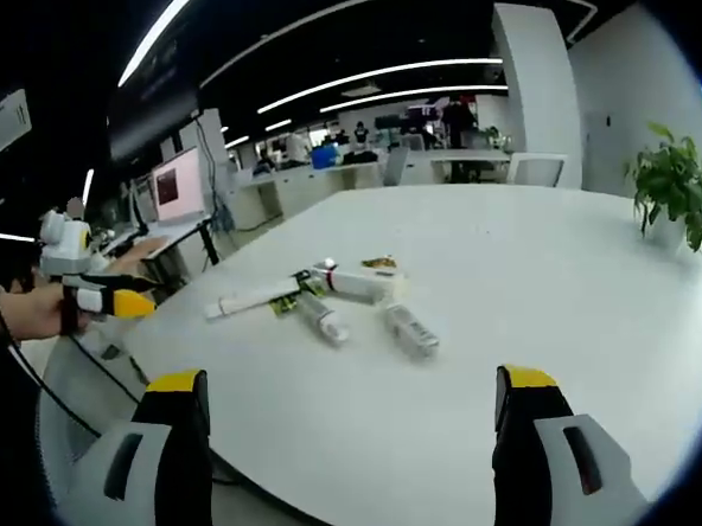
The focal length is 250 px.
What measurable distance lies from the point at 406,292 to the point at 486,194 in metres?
0.665

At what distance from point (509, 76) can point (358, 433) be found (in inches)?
129.65

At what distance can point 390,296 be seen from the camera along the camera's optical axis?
374 mm

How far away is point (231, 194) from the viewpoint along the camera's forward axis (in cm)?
357.3

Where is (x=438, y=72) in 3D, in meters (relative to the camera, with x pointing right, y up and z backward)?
(1.838, 4.007, -3.941)

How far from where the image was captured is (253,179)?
3644mm

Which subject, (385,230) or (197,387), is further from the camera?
(385,230)

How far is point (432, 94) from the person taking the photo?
14.098ft

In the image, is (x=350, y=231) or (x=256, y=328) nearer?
(x=256, y=328)

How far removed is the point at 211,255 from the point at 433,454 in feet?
3.226

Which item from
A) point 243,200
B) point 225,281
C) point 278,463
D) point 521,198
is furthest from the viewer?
point 243,200

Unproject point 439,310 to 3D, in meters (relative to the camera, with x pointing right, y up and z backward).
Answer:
(0.128, -0.070, -0.345)

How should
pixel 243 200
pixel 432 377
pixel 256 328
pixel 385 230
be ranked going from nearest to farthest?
pixel 432 377 → pixel 256 328 → pixel 385 230 → pixel 243 200

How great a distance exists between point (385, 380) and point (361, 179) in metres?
2.869

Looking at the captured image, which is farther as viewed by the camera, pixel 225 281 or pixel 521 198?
pixel 521 198

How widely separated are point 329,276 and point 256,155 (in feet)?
18.525

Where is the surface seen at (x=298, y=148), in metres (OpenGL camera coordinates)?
(-0.956, 2.076, -4.165)

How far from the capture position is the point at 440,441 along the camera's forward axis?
0.177 m

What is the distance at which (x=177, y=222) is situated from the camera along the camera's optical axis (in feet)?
2.460

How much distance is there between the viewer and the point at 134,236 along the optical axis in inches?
39.87

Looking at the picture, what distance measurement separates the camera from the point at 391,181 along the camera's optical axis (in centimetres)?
214.2

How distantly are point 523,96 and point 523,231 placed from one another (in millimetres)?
2384

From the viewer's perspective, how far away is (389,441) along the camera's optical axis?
0.190 m
